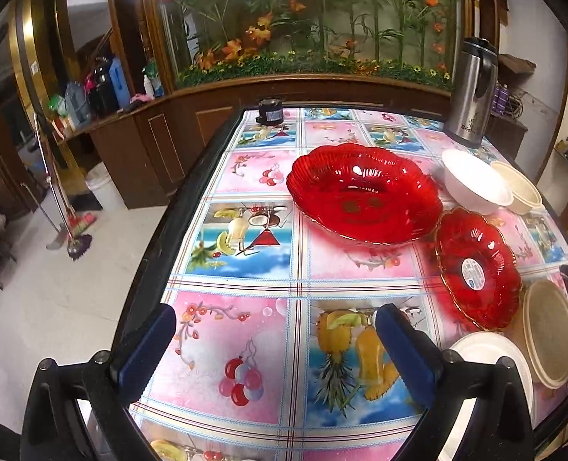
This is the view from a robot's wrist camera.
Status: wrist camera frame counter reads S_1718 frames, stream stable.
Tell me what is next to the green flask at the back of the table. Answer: The flask is silver, not green; white bowls are near it.
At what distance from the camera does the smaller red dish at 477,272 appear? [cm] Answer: 22.3cm
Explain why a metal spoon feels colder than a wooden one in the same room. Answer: Metal conducts heat away from your hand faster than wood does.
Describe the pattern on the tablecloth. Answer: Checked squares with fruit and drink pictures
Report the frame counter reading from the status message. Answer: The frame counter reads S_1718 frames.
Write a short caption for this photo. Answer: Dishes on a colourful covered table
